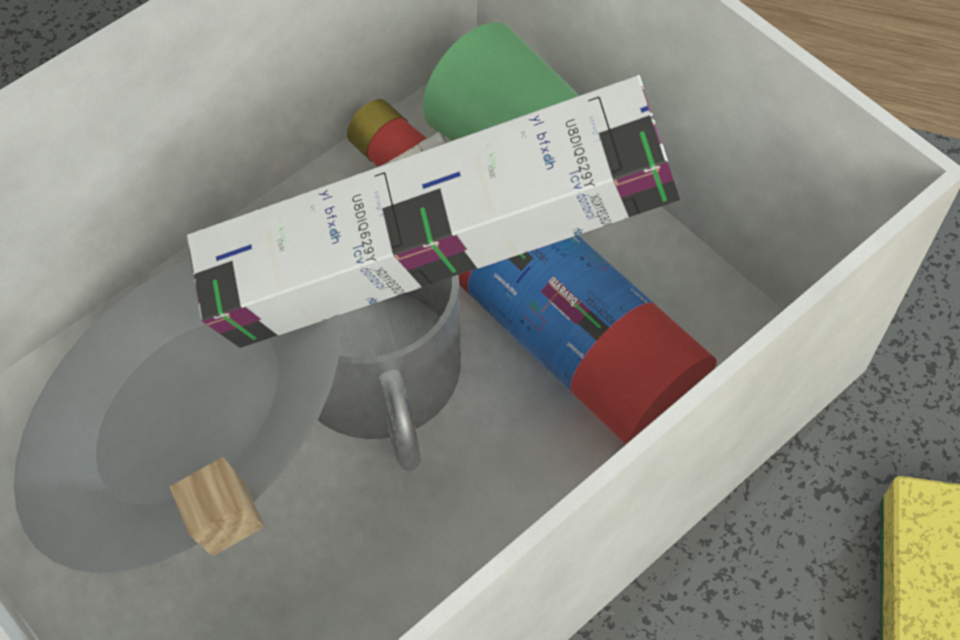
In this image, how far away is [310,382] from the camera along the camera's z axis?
57.0 cm

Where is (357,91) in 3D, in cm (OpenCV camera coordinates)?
(-6.8, -12.6, 74.4)

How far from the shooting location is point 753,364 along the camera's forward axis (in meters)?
0.513

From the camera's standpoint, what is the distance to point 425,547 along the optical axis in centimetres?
64.3

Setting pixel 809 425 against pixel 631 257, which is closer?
pixel 809 425

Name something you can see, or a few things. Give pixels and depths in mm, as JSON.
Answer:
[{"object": "bottle", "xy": [569, 310], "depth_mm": 644}, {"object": "block", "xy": [216, 507], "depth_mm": 516}]

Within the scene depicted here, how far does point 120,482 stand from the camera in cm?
59.8

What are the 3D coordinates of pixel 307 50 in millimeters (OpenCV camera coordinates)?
(-88, -138, 689)

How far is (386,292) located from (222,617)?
17.7 cm

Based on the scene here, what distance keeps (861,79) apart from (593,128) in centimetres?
127.7

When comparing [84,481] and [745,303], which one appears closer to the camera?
[84,481]

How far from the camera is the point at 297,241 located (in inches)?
22.02

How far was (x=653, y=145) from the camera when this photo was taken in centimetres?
53.0

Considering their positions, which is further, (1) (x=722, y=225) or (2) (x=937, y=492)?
(1) (x=722, y=225)

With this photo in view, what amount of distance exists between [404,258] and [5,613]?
0.686ft

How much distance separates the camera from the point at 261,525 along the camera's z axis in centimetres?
53.2

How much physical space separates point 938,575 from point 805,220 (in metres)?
0.175

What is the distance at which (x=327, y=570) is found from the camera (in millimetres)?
638
